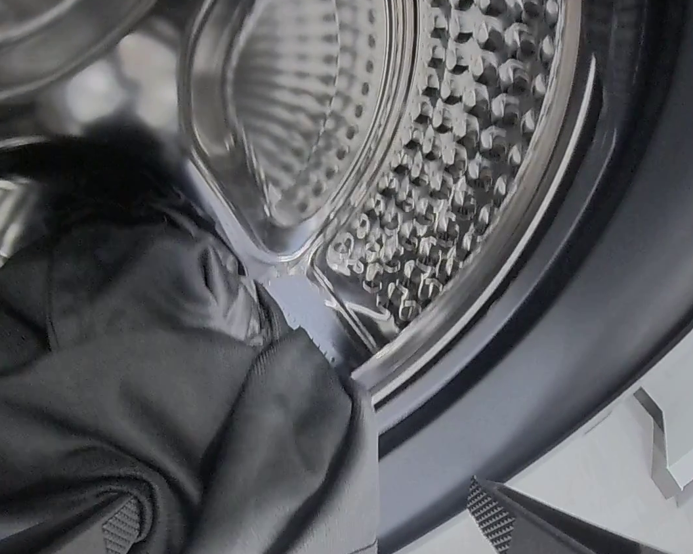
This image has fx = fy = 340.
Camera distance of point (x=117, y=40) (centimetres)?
16.2 cm
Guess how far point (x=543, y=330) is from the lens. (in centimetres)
13.8 cm
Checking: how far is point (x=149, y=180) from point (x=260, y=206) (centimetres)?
11.5 cm
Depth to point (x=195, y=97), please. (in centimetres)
21.9 cm
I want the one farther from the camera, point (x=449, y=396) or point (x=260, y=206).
Point (x=260, y=206)
